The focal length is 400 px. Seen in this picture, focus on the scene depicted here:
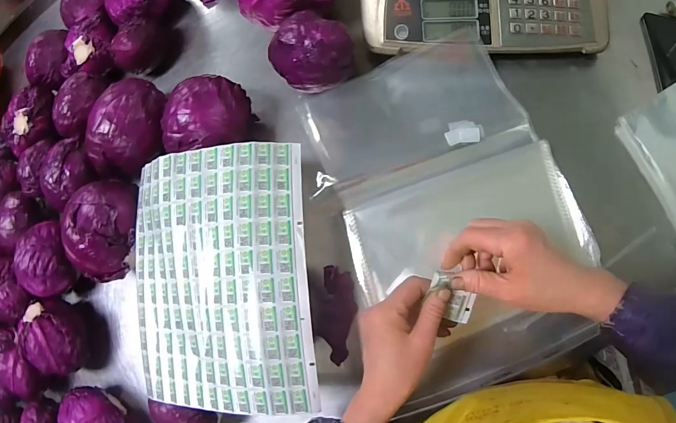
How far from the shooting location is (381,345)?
12.28 inches

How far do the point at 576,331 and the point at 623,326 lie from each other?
17.1cm

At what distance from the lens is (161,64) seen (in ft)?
1.898

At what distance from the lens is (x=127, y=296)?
0.521 meters

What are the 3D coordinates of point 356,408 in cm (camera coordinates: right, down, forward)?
(1.1, 16.7, 30.7)

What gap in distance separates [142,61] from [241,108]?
8.98 inches

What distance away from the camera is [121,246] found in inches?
17.20

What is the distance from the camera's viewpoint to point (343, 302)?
17.73 inches

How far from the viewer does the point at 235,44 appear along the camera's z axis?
0.561 meters

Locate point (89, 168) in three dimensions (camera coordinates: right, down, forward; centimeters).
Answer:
(-35.3, -5.7, 47.4)

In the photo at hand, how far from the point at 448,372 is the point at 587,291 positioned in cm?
21.9

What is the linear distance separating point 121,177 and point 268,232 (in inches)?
9.93

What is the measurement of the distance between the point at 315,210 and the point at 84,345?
0.418 metres

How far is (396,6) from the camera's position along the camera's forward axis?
1.479 ft

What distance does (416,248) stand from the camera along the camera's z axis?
43.6 cm

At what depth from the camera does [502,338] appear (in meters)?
0.413

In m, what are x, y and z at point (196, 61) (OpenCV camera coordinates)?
(-0.234, -0.235, 0.573)

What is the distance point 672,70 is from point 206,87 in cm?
108.6
